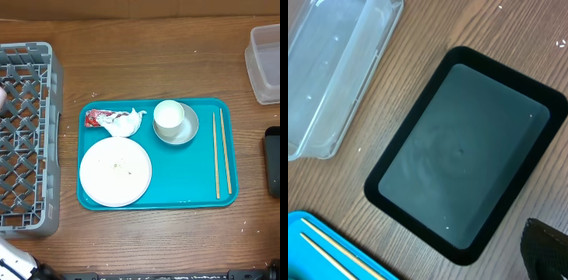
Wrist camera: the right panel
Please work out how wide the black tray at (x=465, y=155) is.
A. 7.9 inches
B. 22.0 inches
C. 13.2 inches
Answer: A
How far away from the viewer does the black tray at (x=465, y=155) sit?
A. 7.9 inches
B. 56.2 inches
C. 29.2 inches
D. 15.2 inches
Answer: D
